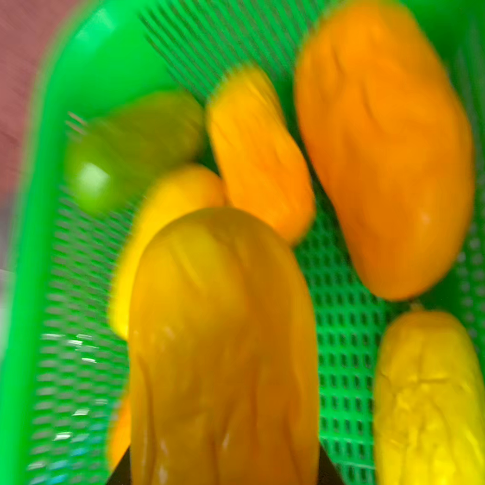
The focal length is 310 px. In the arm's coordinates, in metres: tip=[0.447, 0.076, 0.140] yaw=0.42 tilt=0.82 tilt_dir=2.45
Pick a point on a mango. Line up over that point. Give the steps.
Mango: at (222, 375)
Where the gripper would land: (225, 450)
Offset right in the image ≈ 0.013 m
Offset up in the image ≈ 0.022 m
Image right, in the arm's axes = (cos(yaw), sin(yaw)) = (cos(0.42), sin(0.42)) = (0.913, 0.408)
Image up, in the arm's axes = (-sin(yaw), cos(yaw)) = (-0.408, 0.913)
Move = offset right × image right + offset up × image up = 0.013 × (0.913, 0.408) + 0.022 × (-0.408, 0.913) = (0.003, 0.025) m
Target = tip + move = (0.447, 0.076) + (0.003, 0.025) = (0.450, 0.101) m
Length of the move = √(0.003² + 0.025²) = 0.025 m
Lined up to begin with (within 0.02 m)? 0.025 ≥ 0.02, so no
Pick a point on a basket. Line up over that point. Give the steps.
Basket: at (15, 337)
Where the gripper would land: (225, 450)
Offset right in the image ≈ -0.140 m
Offset up in the image ≈ 0.034 m
Image right, in the arm's axes = (cos(yaw), sin(yaw)) = (cos(0.42), sin(0.42)) = (0.913, 0.408)
Image up, in the arm's axes = (-sin(yaw), cos(yaw)) = (-0.408, 0.913)
Move = offset right × image right + offset up × image up = -0.140 × (0.913, 0.408) + 0.034 × (-0.408, 0.913) = (-0.142, -0.026) m
Target = tip + move = (0.447, 0.076) + (-0.142, -0.026) = (0.305, 0.050) m
Length of the move = √((-0.142)² + (-0.026)²) = 0.144 m
Lined up to begin with (within 0.02 m)? 0.144 ≥ 0.02, so no
